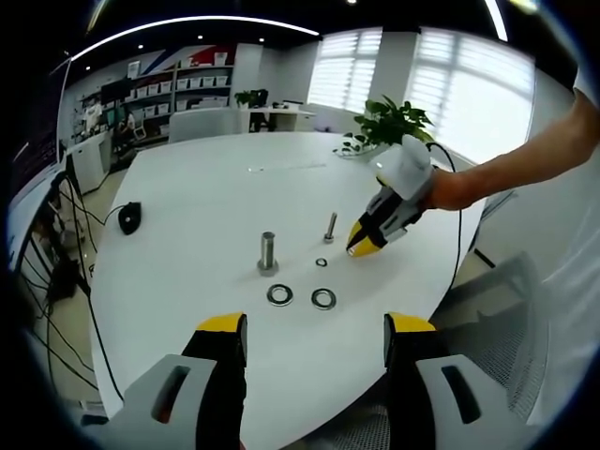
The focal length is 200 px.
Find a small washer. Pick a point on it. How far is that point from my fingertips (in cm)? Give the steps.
Where the fingertips would meet: pixel (315, 322), depth ≈ 11.6 cm
Small washer: pixel (320, 291), depth ≈ 28.1 cm
Forward = object depth - fingertip depth = 28.1 - 11.6 = 16.5 cm
Right of the fingertips ≈ 1.2 cm
Down from the fingertips ≈ 3.2 cm
Total distance = sqrt(forward^2 + right^2 + down^2) = sqrt(16.5^2 + 1.2^2 + 3.2^2) = 16.9 cm
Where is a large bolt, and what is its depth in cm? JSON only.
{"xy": [267, 264], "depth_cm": 28.1}
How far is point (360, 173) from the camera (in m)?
0.732
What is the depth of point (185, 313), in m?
0.207
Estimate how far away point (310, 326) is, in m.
0.233
